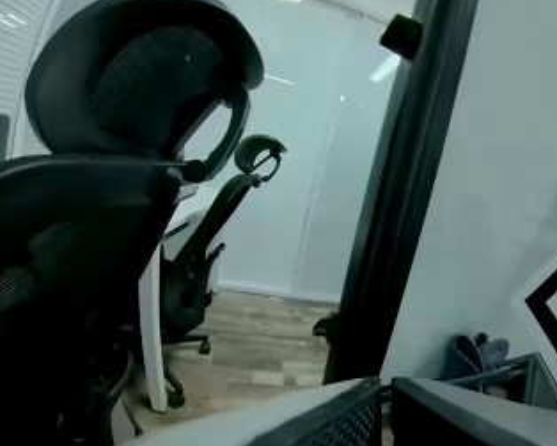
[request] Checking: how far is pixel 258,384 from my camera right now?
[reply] 1.26 meters.
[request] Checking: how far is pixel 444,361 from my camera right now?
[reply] 0.19 meters.
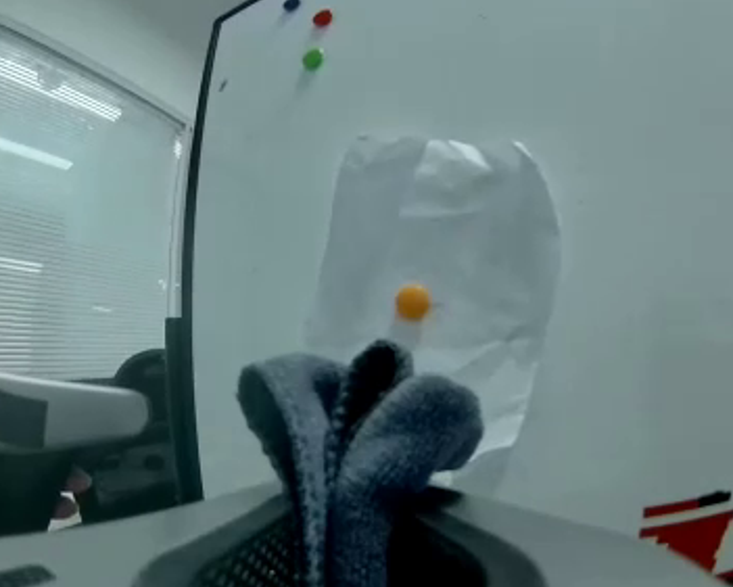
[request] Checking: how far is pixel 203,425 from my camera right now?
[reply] 0.34 meters.
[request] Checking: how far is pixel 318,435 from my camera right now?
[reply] 0.08 meters.
